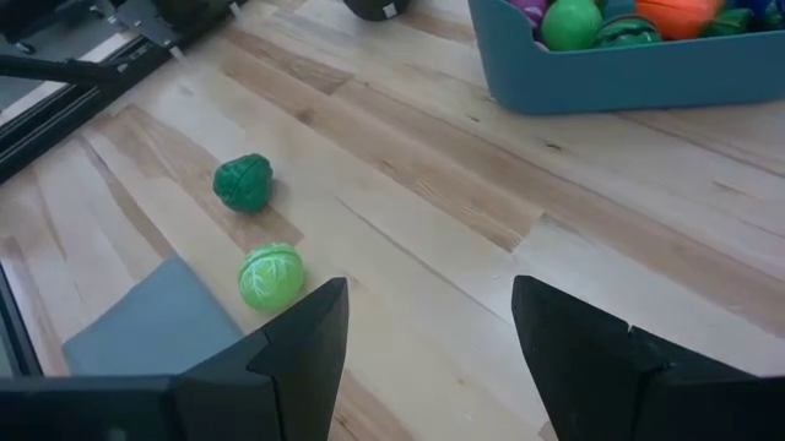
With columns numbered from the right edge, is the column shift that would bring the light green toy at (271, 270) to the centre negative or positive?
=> negative
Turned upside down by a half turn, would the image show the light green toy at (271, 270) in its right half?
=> yes
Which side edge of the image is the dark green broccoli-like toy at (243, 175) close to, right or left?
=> left
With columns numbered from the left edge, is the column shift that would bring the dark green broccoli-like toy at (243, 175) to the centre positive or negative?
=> positive
